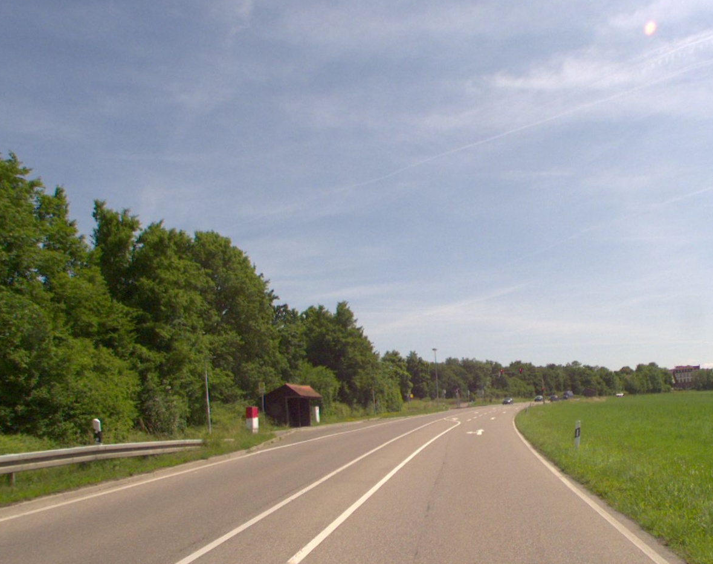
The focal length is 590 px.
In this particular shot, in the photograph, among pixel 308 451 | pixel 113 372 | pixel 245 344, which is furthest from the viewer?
pixel 245 344

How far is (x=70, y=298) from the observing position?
2431 centimetres

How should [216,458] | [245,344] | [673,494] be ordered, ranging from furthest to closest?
[245,344], [216,458], [673,494]

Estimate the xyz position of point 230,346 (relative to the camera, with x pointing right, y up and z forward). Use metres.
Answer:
(-7.92, -4.29, 39.85)

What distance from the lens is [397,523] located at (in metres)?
6.89

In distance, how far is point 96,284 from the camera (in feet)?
91.6

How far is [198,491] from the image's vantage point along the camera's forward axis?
1052 cm

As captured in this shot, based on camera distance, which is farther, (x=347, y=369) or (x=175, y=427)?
(x=347, y=369)

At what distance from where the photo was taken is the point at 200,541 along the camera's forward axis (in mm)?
6500

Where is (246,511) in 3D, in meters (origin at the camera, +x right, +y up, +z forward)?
(-1.56, -3.22, 8.31)

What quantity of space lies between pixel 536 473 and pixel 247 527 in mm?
6572

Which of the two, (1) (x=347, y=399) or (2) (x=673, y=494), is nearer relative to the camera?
(2) (x=673, y=494)

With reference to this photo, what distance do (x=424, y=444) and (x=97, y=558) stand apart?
15340 mm

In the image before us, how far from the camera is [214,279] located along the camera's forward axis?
45690 mm

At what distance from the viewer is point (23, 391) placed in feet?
71.8

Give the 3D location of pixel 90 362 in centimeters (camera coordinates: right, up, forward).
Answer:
(-956, -309, 2337)

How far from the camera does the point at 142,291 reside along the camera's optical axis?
29950 mm

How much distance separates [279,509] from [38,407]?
15.7 metres

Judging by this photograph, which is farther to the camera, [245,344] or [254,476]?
[245,344]

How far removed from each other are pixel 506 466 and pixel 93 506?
26.1ft

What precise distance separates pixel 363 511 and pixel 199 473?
6.57m

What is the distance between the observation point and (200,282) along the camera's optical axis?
4058 centimetres

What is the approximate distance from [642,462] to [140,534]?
8.94 m
